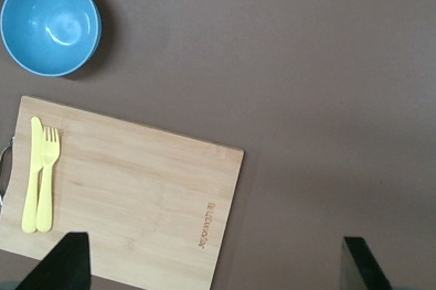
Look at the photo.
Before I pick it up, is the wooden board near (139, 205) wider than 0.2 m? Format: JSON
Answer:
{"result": true}
